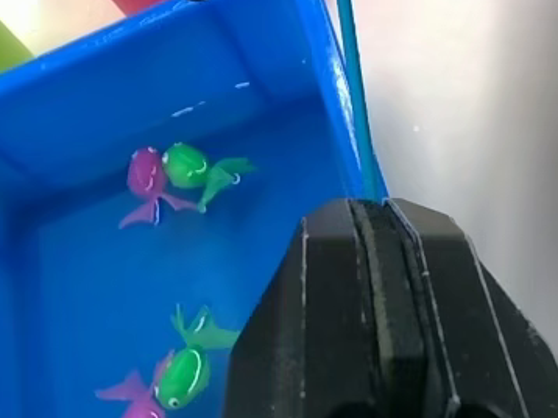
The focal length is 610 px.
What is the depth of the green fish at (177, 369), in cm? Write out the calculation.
Actual size ≈ 4.0 cm
Edge pixels: (158, 401), (211, 315)
Size in the image = √((211 - 158)² + (401 - 315)²) = 101 px
Distance = focal length × actual size / size in the image = 610 × 4.0 / 101 = 24.2 cm
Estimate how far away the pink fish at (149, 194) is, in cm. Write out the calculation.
Actual size ≈ 3.0 cm
Edge pixels: (134, 155), (158, 217)
Size in the image = √((158 - 134)² + (217 - 155)²) = 66 px
Distance = focal length × actual size / size in the image = 610 × 3.0 / 66 = 27.7 cm
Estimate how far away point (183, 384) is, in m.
0.232
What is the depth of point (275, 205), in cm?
26.9
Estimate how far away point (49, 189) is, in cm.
29.0
